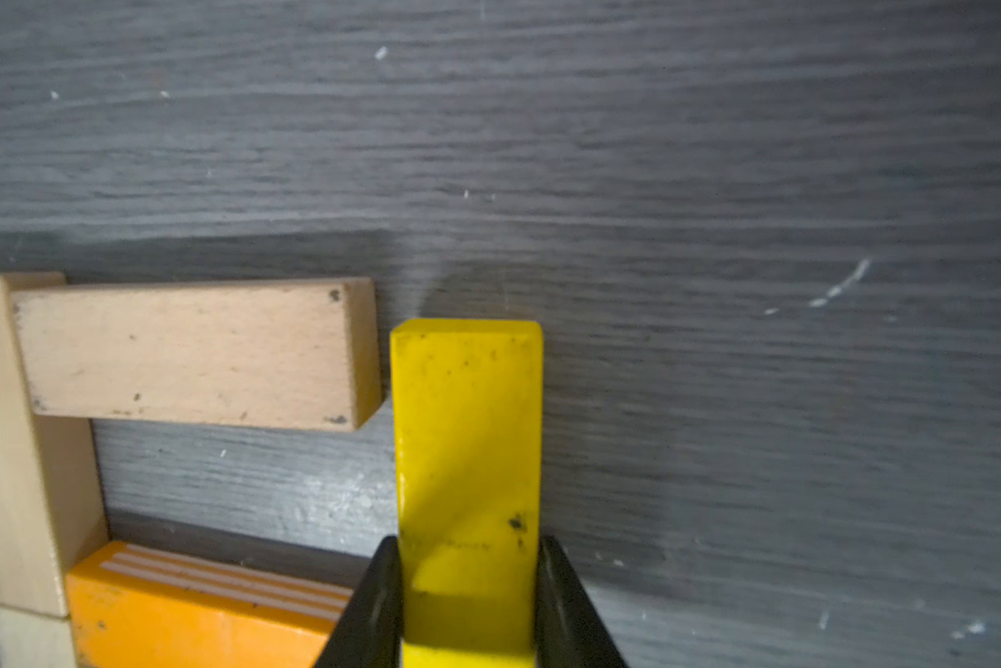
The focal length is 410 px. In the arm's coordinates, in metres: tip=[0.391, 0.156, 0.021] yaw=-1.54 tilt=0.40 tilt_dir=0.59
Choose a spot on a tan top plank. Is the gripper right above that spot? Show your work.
Tan top plank: at (192, 355)
Spot straight below the gripper: (479, 555)
Gap right in the image ≈ -0.064 m
Gap up in the image ≈ 0.044 m
Image right, in the arm's axes = (cos(yaw), sin(yaw)) = (cos(-1.54), sin(-1.54)) = (0.031, -1.000)
Image up, in the arm's axes = (-sin(yaw), cos(yaw)) = (1.000, 0.031)
Move = gap right × image right + gap up × image up = -0.064 × (0.031, -1.000) + 0.044 × (1.000, 0.031) = (0.042, 0.065) m
Target = tip + move = (0.391, 0.156) + (0.042, 0.065) = (0.433, 0.221) m
Distance to move = √(0.042² + 0.065²) = 0.077 m
Lined up (within 0.02 m)? 0.077 ≥ 0.02, so no
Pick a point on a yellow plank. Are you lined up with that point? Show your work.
Yellow plank: at (468, 446)
Spot straight below the gripper: (479, 555)
Gap right in the image ≈ 0.000 m
Gap up in the image ≈ 0.030 m
Image right, in the arm's axes = (cos(yaw), sin(yaw)) = (cos(-1.54), sin(-1.54)) = (0.031, -1.000)
Image up, in the arm's axes = (-sin(yaw), cos(yaw)) = (1.000, 0.031)
Move = gap right × image right + gap up × image up = 0.000 × (0.031, -1.000) + 0.030 × (1.000, 0.031) = (0.030, 0.001) m
Target = tip + move = (0.391, 0.156) + (0.030, 0.001) = (0.421, 0.157) m
Distance to move = √(0.030² + 0.001²) = 0.030 m
Lined up (within 0.02 m)? 0.030 ≥ 0.02, so no
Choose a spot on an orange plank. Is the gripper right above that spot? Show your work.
Orange plank: at (192, 611)
Spot straight below the gripper: (479, 555)
Gap right in the image ≈ -0.076 m
Gap up in the image ≈ -0.022 m
Image right, in the arm's axes = (cos(yaw), sin(yaw)) = (cos(-1.54), sin(-1.54)) = (0.031, -1.000)
Image up, in the arm's axes = (-sin(yaw), cos(yaw)) = (1.000, 0.031)
Move = gap right × image right + gap up × image up = -0.076 × (0.031, -1.000) + (-0.022) × (1.000, 0.031) = (-0.024, 0.075) m
Target = tip + move = (0.391, 0.156) + (-0.024, 0.075) = (0.367, 0.231) m
Distance to move = √((-0.024)² + 0.075²) = 0.079 m
Lined up (within 0.02 m)? 0.079 ≥ 0.02, so no
